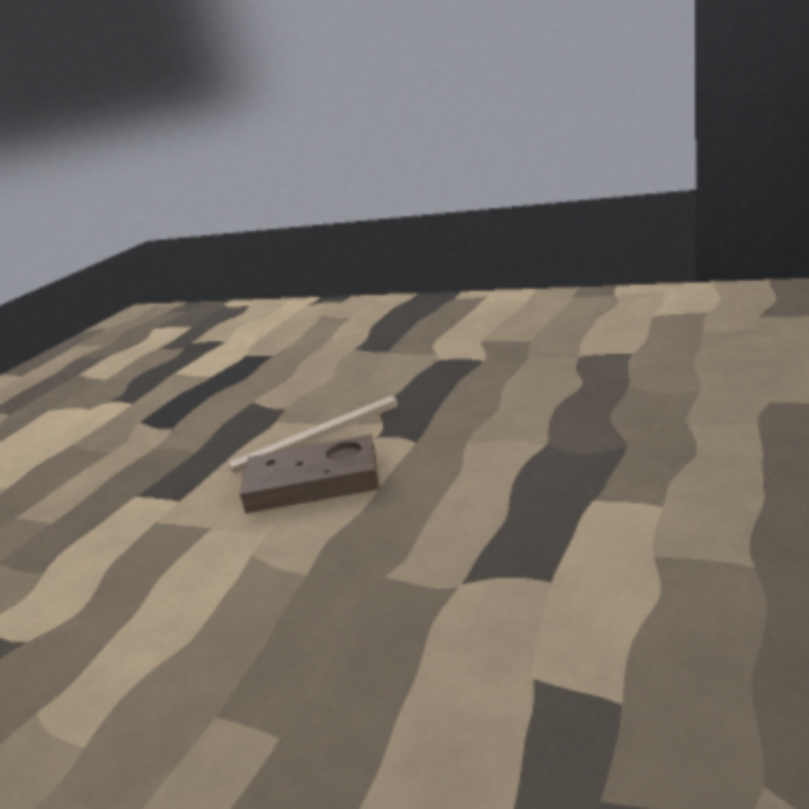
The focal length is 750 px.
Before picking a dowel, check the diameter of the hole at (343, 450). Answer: about 0.027 meters
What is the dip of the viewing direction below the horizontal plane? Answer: about 25 deg
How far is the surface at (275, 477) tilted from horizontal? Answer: about 1 deg
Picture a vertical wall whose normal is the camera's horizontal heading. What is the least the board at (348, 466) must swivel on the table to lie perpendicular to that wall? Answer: about 90 deg
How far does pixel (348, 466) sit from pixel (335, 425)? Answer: about 0.093 meters
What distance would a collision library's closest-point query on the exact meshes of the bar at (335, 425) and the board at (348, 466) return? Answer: about 0.014 meters
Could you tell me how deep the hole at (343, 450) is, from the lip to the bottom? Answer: about 0.006 meters
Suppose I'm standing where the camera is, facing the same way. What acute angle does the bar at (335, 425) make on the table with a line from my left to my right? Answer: about 31 deg
